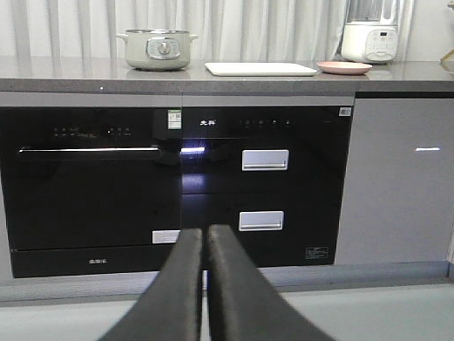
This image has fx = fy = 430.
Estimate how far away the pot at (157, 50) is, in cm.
151.8
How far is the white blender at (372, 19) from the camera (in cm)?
184.9
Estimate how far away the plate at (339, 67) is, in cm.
151.4
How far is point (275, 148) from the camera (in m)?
1.485
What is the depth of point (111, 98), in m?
1.364
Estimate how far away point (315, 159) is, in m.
1.513
